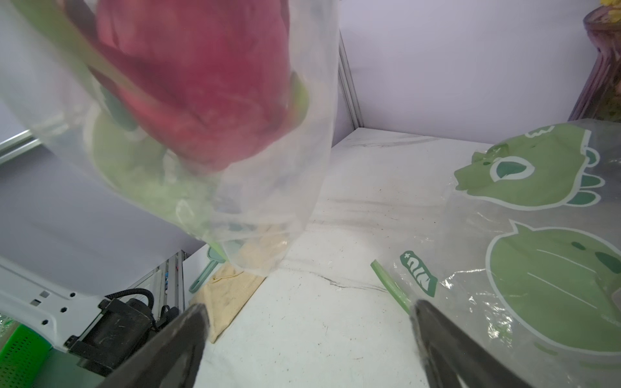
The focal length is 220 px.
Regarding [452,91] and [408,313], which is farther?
[452,91]

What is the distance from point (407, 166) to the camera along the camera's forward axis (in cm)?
52.9

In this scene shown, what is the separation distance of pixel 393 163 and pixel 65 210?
31.92 inches

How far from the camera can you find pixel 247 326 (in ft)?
1.26

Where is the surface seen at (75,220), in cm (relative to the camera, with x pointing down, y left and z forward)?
(7.1, 57.0, 53.7)

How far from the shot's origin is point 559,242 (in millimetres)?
204

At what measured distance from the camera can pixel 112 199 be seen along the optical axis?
55.8 cm

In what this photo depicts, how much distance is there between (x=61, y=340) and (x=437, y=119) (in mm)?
798

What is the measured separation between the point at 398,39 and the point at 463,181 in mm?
397

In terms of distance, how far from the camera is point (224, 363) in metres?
0.35

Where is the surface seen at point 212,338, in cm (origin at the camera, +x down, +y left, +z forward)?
(24.8, 16.8, 38.8)

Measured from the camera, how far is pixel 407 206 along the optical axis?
43.5cm

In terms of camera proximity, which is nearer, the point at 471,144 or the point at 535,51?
the point at 535,51

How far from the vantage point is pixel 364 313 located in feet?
1.05

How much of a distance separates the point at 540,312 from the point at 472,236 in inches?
3.09

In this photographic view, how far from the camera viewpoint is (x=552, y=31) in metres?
0.33

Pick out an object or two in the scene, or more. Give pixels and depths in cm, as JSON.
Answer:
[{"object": "table", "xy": [335, 318], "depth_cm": 33.1}, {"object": "bag", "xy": [470, 323], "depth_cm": 21.3}]

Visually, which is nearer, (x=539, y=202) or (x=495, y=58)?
(x=539, y=202)
